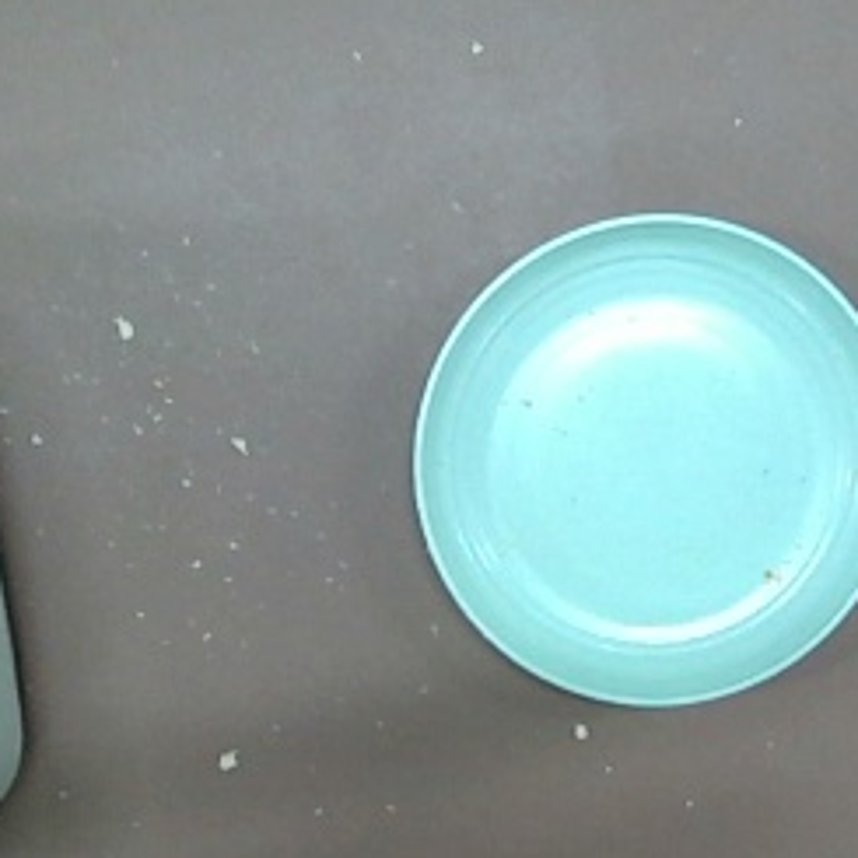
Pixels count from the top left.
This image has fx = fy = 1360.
(1) To drag the blue plate located at column 660, row 439 toward the middle of the image, which side of it do you hold, right or left?
Solution: left
(2) If this photo were printed and then turned round through a full circle, which side would the blue plate located at column 660, row 439 be on, right or left?
Solution: right
